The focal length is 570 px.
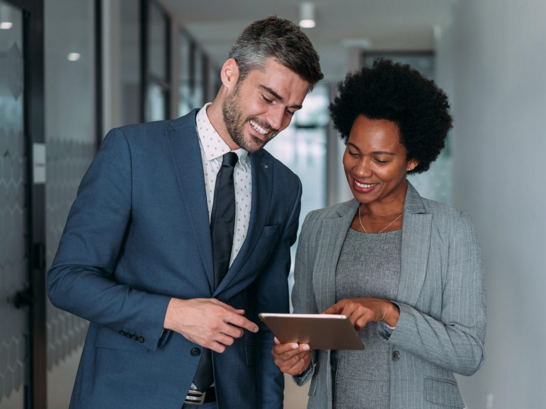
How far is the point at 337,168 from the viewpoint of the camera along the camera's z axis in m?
10.6

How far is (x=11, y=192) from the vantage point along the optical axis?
105 inches

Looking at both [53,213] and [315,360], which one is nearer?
[315,360]

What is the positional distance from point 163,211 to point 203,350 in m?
0.36

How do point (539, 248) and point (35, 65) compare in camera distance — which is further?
point (35, 65)

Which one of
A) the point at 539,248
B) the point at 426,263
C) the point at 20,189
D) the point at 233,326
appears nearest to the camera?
the point at 233,326

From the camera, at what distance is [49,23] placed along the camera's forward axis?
3.12m

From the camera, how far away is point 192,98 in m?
7.59

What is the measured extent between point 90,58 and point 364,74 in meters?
2.55

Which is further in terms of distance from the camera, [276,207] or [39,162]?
[39,162]

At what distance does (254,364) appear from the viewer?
162 cm

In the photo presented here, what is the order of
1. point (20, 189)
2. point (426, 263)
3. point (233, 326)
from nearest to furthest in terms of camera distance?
point (233, 326) → point (426, 263) → point (20, 189)

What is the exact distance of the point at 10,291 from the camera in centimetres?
268

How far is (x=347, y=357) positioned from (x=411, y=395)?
211mm

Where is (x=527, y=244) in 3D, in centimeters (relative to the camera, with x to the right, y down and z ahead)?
(111, 18, 250)

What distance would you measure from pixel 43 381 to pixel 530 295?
2.43m

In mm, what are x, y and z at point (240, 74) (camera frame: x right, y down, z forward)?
(-85, -343, 1508)

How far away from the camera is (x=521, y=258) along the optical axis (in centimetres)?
259

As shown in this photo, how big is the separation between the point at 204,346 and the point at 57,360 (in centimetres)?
226

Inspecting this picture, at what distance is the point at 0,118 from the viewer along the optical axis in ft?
8.41

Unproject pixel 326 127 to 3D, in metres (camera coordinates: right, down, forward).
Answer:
(1.04, -1.49, 11.02)

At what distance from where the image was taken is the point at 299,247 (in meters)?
1.94

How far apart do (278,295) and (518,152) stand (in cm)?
160
